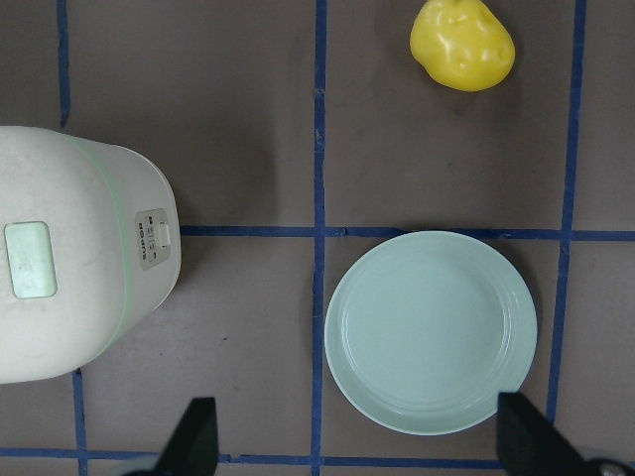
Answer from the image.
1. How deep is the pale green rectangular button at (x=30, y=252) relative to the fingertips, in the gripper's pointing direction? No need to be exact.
Around 11 cm.
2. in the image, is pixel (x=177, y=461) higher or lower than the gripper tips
Lower.
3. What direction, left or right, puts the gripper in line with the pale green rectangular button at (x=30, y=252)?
Left.
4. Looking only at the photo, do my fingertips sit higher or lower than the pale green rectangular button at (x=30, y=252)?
Lower.
